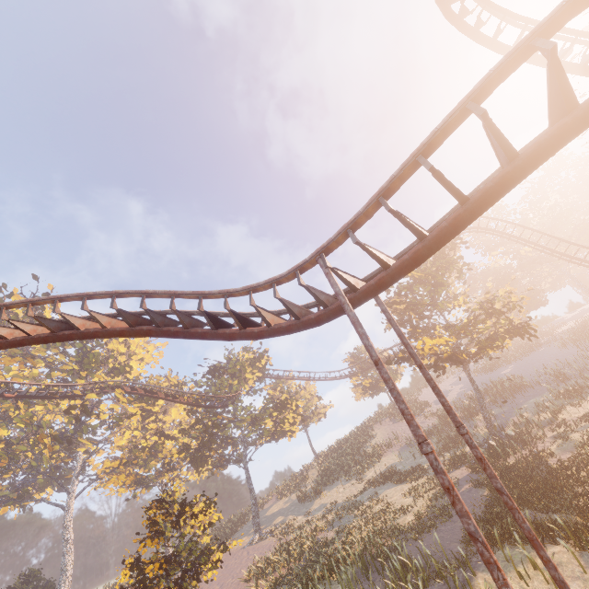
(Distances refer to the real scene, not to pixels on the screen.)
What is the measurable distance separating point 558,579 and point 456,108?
7514 mm

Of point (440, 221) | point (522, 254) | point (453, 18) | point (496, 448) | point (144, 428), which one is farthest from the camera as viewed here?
point (522, 254)

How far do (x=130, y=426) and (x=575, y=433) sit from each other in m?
43.9

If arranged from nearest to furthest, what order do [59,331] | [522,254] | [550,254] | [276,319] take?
[276,319]
[59,331]
[550,254]
[522,254]

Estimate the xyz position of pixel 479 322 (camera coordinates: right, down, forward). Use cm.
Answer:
(1328, 201, 2109)

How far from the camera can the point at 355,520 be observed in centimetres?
2183

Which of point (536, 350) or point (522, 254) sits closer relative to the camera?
point (536, 350)

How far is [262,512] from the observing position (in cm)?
3872

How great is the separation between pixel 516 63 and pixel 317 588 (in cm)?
2166

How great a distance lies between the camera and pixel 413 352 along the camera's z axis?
6.71 metres

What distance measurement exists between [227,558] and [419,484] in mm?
20318

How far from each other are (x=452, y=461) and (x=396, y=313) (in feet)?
41.1

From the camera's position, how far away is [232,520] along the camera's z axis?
40.0 meters

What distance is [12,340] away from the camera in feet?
31.5

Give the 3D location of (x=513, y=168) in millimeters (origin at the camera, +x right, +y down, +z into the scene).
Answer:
(3566, -2049, 4805)

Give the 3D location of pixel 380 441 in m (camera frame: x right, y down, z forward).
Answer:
(10.84, 18.49, 37.09)

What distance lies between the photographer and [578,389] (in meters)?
23.0

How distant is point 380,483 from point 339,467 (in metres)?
12.9

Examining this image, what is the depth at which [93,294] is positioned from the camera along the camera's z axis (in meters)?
8.36

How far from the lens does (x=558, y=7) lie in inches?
160

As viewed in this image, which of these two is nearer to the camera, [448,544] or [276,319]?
[276,319]

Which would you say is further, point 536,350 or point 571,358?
point 536,350

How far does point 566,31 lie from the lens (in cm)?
1077
